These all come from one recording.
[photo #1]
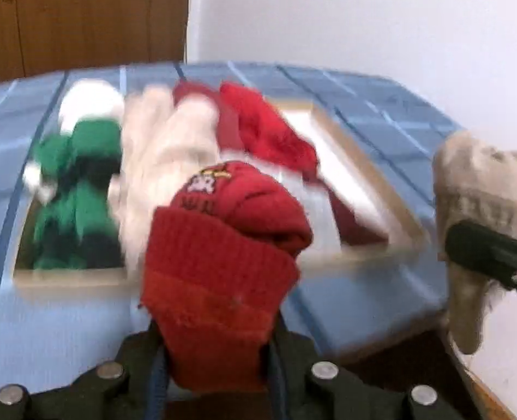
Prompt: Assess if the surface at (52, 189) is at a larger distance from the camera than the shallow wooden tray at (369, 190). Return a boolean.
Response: false

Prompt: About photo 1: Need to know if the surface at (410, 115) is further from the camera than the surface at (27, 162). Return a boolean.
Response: true

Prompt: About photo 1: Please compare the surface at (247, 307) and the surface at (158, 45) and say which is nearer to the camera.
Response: the surface at (247, 307)

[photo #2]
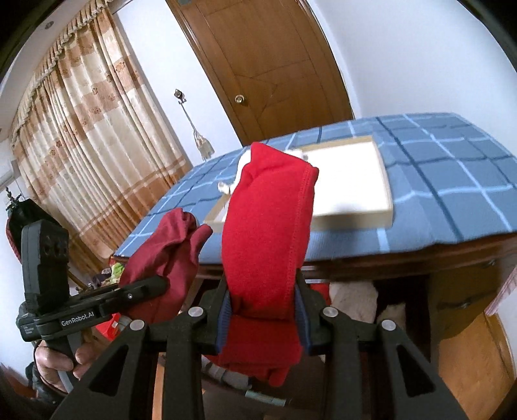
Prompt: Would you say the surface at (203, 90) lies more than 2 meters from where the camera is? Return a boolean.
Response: false

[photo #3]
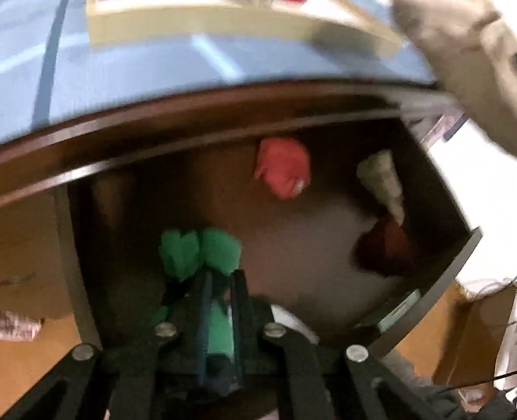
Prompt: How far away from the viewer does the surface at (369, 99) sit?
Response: approximately 0.195 meters

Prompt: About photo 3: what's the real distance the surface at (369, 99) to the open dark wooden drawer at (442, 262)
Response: approximately 0.223 meters

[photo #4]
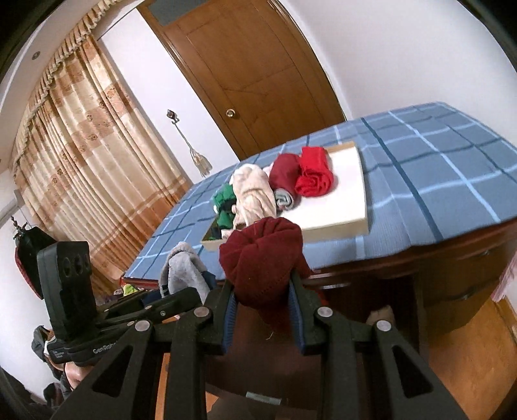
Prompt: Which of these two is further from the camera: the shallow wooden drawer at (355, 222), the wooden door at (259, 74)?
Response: the wooden door

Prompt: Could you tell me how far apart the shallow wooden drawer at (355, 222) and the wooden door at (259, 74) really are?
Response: approximately 1.374 meters

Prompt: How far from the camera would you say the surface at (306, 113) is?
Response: approximately 1.293 meters

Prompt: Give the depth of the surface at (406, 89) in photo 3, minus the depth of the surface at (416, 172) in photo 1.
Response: -0.182 meters

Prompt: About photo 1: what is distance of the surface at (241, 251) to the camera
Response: approximately 0.089 meters

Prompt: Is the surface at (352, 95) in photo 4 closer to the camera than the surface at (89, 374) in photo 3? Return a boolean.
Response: false

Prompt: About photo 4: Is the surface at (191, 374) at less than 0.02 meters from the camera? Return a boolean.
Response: false

